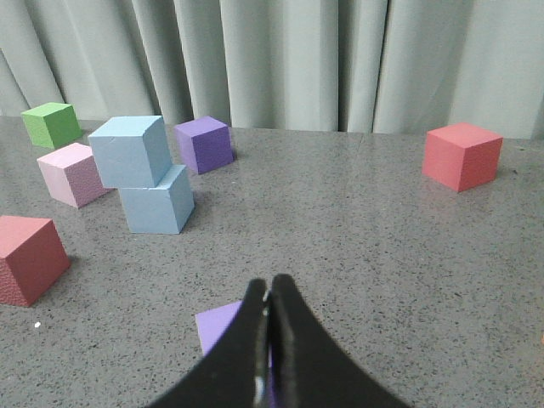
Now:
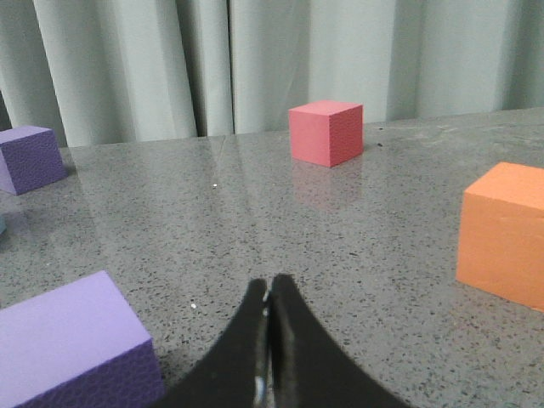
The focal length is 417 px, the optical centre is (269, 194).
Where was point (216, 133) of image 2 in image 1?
[355, 129]
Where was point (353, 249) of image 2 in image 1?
[458, 290]
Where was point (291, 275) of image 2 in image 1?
[401, 303]
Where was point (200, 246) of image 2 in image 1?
[331, 257]
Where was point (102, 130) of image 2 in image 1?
[259, 114]
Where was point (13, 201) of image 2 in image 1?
[196, 180]
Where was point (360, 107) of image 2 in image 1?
[500, 139]
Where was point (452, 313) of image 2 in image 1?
[527, 371]
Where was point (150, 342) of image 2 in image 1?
hidden
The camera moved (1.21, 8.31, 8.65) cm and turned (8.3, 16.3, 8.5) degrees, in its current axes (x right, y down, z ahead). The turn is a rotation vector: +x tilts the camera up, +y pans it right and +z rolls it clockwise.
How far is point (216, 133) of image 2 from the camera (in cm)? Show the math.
In image 1: (355, 129)
Lens distortion: small
With the camera's turn undone = (355, 129) rotated by (-8.3, -16.3, -8.5) degrees = (229, 188)
Parallax in y = 188 - 133 = 55 px
Pixels from centre = 188 - 194 = -6 px
Depth = (focal length × move down - pixels from centre × move ahead) / parallax = (417 × 8.31 - (-6) × 8.65) / 55 = (3465.27 - (-51.9)) / 55 = 3517.17 / 55 = 63.9 cm
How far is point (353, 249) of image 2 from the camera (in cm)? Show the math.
In image 1: (458, 290)
Lens distortion: small
With the camera's turn undone = (458, 290) rotated by (-8.3, -16.3, -8.5) degrees = (348, 325)
Parallax in y = 325 - 249 = 76 px
Pixels from centre = 325 - 194 = 131 px
Depth = (focal length × move down - pixels from centre × move ahead) / parallax = (417 × 8.31 - 131 × 8.65) / 76 = (3465.27 - 1133.15) / 76 = 2332.12 / 76 = 30.7 cm
